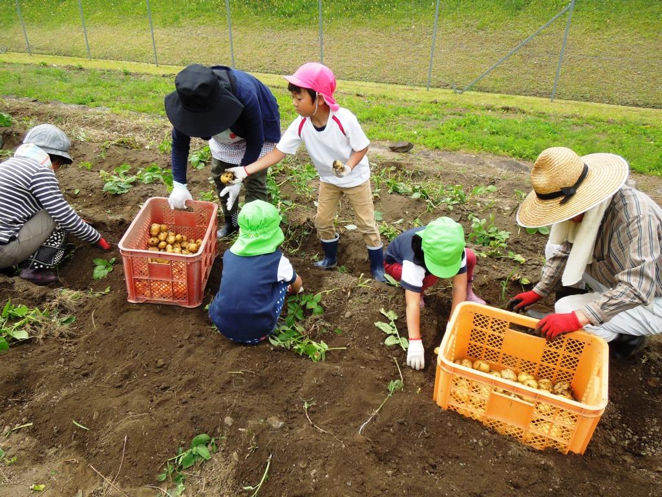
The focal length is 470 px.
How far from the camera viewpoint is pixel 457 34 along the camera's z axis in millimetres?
12734

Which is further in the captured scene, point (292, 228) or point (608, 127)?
point (608, 127)

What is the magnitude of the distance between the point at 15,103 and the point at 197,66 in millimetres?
6913

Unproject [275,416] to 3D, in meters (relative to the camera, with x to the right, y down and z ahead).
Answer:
(-0.31, 0.92, 2.60)

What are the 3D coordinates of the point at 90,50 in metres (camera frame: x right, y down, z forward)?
(-7.42, -6.10, 14.66)

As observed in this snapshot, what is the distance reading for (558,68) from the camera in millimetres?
9719

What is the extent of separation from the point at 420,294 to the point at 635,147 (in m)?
5.46

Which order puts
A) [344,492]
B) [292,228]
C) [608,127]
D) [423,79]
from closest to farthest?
[344,492] < [292,228] < [608,127] < [423,79]

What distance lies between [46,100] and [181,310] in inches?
282

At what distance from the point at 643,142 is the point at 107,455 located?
25.5 ft

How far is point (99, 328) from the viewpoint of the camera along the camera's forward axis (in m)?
3.23

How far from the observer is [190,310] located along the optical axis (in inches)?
134

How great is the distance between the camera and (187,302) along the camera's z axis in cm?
340

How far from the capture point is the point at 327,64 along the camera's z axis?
1285cm

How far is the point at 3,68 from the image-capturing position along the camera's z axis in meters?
11.4

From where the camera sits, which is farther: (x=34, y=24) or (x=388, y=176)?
(x=34, y=24)

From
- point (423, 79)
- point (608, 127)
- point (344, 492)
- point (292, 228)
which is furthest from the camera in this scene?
point (423, 79)

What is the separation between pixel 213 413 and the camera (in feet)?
8.44

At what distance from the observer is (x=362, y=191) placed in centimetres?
361

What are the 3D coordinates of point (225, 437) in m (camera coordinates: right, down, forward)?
(-0.55, 0.98, 2.47)

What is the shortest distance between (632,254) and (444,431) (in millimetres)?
1353

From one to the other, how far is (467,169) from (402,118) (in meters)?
2.51

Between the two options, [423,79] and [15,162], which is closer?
[15,162]
